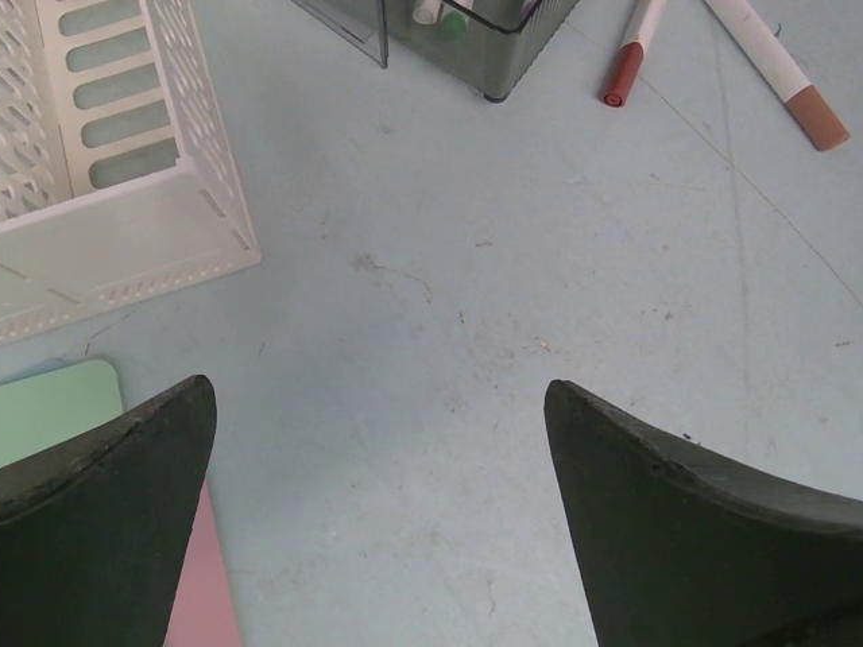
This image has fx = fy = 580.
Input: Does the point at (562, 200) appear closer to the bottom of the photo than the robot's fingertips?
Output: no
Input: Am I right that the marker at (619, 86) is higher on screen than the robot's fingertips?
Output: yes
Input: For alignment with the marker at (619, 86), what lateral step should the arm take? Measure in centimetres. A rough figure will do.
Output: right by 12 cm
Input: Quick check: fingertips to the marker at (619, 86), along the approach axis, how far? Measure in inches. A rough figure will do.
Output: 7 in
